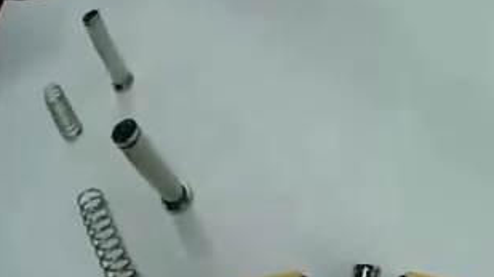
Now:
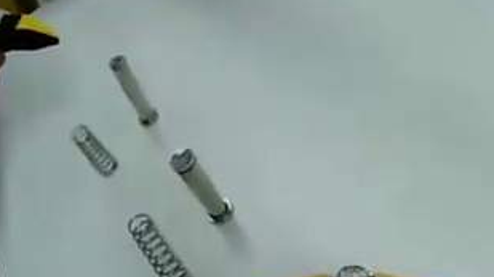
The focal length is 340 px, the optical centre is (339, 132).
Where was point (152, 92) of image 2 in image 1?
[134, 54]
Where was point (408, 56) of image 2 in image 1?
[421, 44]
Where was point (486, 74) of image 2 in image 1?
out of view
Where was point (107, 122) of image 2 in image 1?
[81, 83]
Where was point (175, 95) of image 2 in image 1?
[155, 60]
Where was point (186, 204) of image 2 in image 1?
[139, 184]
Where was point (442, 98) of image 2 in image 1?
[454, 95]
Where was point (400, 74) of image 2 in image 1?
[410, 62]
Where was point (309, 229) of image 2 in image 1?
[275, 232]
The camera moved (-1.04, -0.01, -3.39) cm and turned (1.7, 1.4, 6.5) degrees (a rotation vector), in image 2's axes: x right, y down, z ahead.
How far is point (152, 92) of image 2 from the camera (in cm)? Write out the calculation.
Match in image 1: (134, 54)
Lens distortion: too large to triangulate
Depth ≈ 24.2 cm
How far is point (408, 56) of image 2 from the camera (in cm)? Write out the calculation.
Match in image 1: (421, 44)
Lens distortion: small
Corrected for the turn = (421, 44) rotated by (-1.7, -1.4, -6.5) degrees = (402, 47)
Parallax in y = 47 − 56 = -9 px, too small to triangulate
Depth ≈ 26.7 cm
